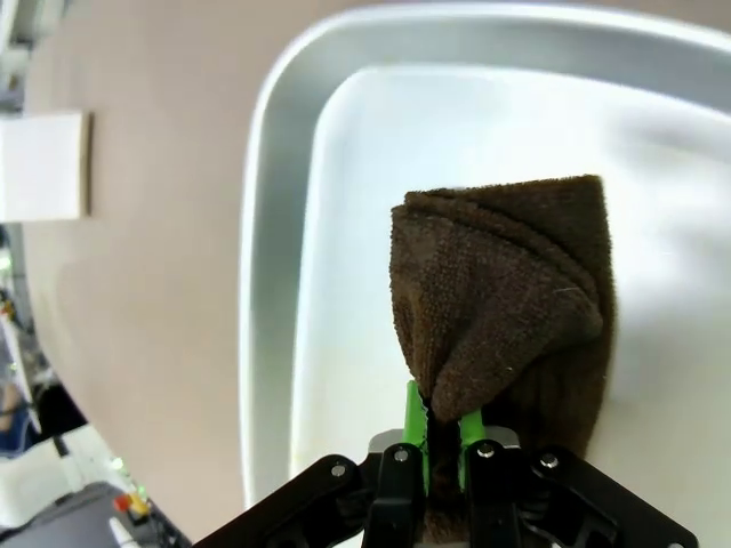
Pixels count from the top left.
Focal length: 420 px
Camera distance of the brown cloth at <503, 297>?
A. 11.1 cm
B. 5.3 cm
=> A. 11.1 cm
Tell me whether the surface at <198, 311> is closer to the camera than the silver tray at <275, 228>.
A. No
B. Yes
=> A. No
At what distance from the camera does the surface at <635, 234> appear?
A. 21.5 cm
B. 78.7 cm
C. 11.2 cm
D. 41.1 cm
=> C. 11.2 cm
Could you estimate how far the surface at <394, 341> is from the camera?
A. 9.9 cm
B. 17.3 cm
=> B. 17.3 cm
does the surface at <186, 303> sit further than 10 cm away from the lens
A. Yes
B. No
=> A. Yes
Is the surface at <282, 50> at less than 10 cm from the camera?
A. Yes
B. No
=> B. No
